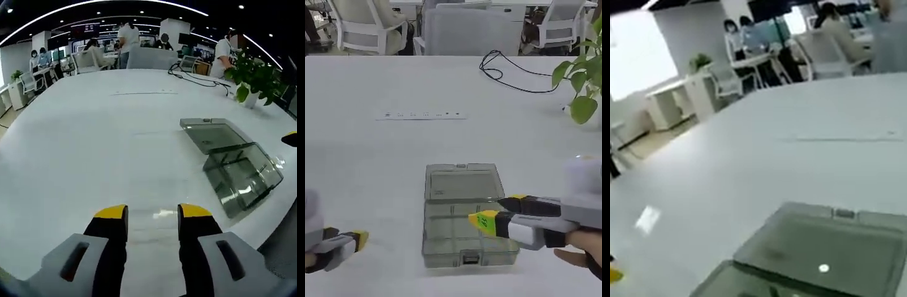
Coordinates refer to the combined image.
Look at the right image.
Question: When you look at this photo, can you tell me which of the two, the surface at 834,99 or the surface at 865,47, is positioned farther away from the camera that took it?
Answer: The surface at 865,47 is farther.

Question: Between the surface at 820,177 and the surface at 838,167, what's the distance? In inches, please.
Answer: Around 1.6 in, point to point.

Question: I'd like to know which is nearer the camera: the surface at 809,282 or the surface at 838,167.
Answer: The surface at 809,282 is the nearer one.

Question: What depth would a depth sensor at the camera report for the surface at 649,111? In inches, please.
Answer: Somewhere near 182.5 in.

Question: Is the surface at 789,12 nearer to the camera than the surface at 820,177, or the other way round?
Answer: The surface at 820,177 is closest.

